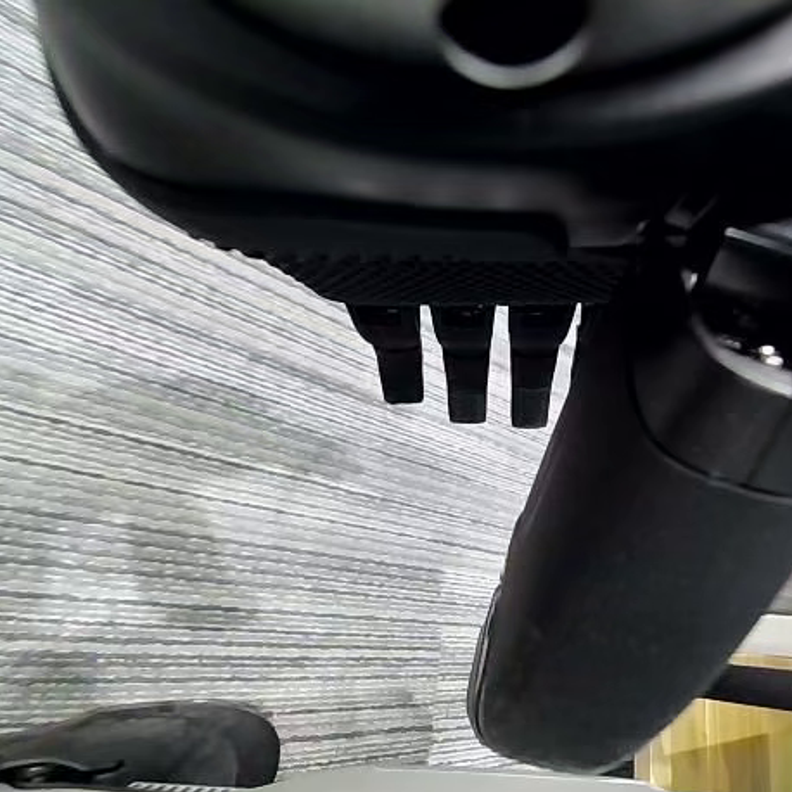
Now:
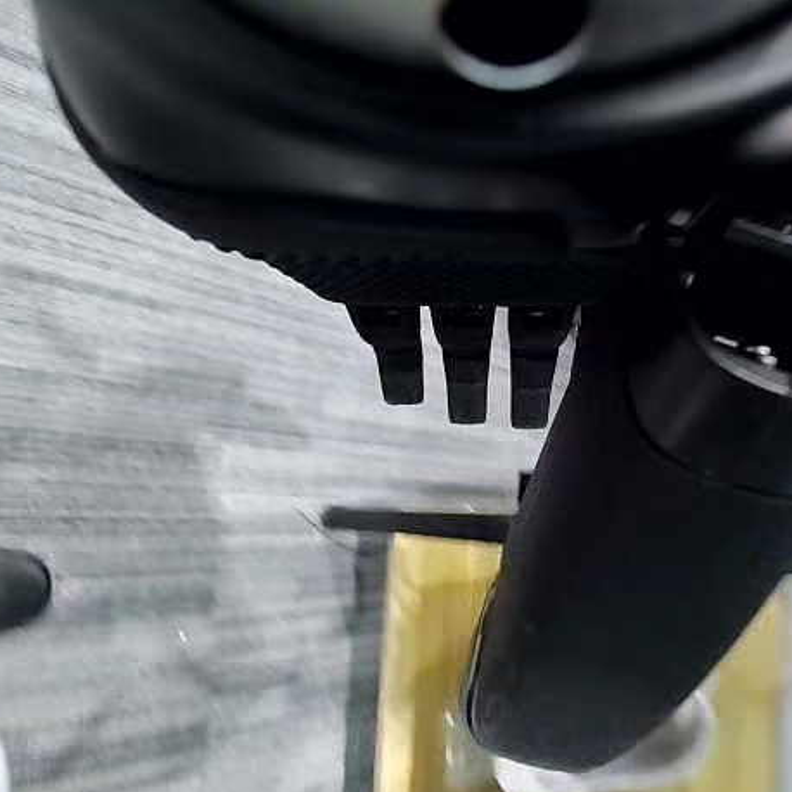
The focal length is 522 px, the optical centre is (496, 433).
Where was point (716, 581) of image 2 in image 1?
on the gripper
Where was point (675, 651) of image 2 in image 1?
on the gripper
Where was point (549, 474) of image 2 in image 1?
on the gripper
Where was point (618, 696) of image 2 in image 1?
on the gripper
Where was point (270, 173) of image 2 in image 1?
on the gripper
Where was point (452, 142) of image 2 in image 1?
on the gripper
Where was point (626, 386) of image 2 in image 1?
on the gripper
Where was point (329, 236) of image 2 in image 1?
on the gripper
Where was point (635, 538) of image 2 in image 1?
on the gripper
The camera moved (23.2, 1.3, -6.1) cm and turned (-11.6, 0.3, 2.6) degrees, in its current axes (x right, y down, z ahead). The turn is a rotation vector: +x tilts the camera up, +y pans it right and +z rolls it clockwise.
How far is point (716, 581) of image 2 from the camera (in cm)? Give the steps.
In image 1: it moves with the camera, so can't triangulate
Estimated depth ≈ 6.2 cm
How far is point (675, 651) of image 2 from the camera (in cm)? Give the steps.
In image 1: it moves with the camera, so can't triangulate
Estimated depth ≈ 7.0 cm
